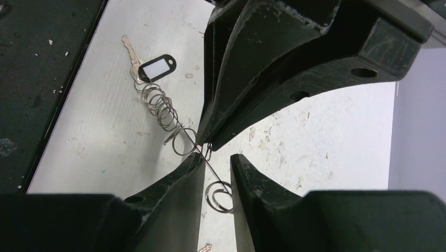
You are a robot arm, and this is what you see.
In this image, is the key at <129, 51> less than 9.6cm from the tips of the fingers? No
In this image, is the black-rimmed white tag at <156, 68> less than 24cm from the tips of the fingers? Yes
